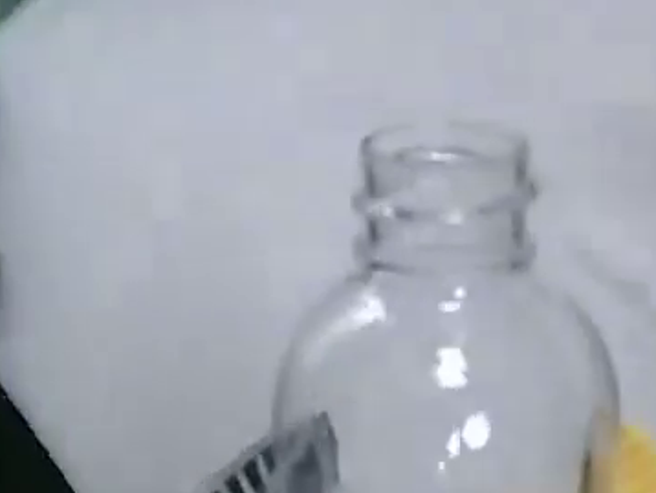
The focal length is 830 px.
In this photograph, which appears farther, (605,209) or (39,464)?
(39,464)

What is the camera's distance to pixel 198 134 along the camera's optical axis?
1.364ft

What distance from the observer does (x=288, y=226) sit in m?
0.38

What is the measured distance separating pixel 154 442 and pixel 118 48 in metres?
0.20

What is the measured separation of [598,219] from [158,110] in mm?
228

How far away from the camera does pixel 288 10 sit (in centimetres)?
39.5

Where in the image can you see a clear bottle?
(444, 457)

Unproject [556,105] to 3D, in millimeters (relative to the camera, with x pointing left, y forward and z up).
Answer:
(-90, 326, 56)

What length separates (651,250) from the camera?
0.30m

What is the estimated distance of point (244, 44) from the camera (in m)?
0.41

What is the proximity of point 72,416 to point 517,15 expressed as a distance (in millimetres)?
293

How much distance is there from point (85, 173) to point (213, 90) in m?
0.09

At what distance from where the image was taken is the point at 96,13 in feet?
1.50

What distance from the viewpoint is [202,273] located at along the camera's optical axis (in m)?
0.41

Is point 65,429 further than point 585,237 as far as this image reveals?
Yes

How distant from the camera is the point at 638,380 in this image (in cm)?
29.6

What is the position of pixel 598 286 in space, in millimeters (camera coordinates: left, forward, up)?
(-104, 309, -15)
